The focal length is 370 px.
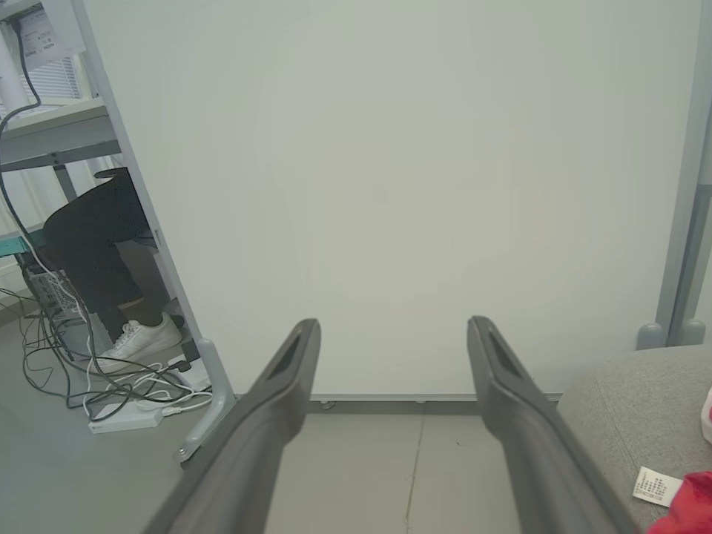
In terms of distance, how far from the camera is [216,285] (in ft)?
2.737

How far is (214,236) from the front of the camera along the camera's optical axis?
0.791 m

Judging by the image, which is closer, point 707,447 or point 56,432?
point 707,447

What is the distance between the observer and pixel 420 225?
2.225ft

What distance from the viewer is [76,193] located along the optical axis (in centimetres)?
167.0

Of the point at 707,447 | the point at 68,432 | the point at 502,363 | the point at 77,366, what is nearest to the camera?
the point at 502,363

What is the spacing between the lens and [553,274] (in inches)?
25.64

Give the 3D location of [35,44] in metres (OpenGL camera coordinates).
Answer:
(-0.801, 0.557, -0.987)

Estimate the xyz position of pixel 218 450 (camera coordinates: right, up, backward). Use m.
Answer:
(-0.026, -0.035, -0.069)

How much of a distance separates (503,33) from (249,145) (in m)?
0.459

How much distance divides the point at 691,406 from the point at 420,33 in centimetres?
60.1

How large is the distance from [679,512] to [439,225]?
0.522 metres

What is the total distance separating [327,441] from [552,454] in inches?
34.39

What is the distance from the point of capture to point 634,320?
0.642 m

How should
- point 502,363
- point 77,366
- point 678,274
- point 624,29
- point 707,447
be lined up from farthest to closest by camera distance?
point 77,366 → point 678,274 → point 624,29 → point 707,447 → point 502,363

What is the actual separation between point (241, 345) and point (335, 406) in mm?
294

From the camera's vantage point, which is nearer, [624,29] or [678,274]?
[624,29]

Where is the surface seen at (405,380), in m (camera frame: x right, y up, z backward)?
(0.112, -0.261, -0.808)

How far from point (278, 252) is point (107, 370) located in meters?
1.020

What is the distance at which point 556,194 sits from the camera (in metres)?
0.605

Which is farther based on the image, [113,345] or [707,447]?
[113,345]

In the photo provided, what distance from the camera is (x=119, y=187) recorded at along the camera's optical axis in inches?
55.38

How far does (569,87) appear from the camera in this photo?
0.550 metres
